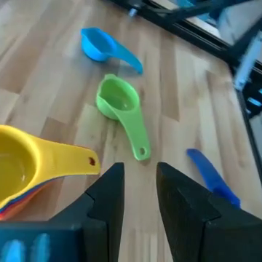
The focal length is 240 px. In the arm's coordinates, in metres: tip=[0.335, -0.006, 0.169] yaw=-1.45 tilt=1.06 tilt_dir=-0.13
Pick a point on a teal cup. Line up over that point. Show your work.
Teal cup: at (98, 44)
Spot straight below the gripper: (59, 250)
Error right in the picture ~ 0.006 m
Error up in the picture ~ 0.318 m
Picture right, in the arm's axes = (cos(yaw), sin(yaw)) = (cos(-1.45), sin(-1.45)) = (0.121, -0.993)
Picture up, in the arm's axes = (-sin(yaw), cos(yaw)) = (0.993, 0.121)
Move = error right * picture right + error up * picture up = 0.006 * (0.121, -0.993) + 0.318 * (0.993, 0.121) = (0.317, 0.033) m
New position = tip + move = (0.335, -0.006) + (0.317, 0.033) = (0.652, 0.027) m
Length of the move = sqrt(0.317**2 + 0.033**2) = 0.319 m
Lined up to begin with (within 0.02 m)? 0.319 >= 0.02, so no
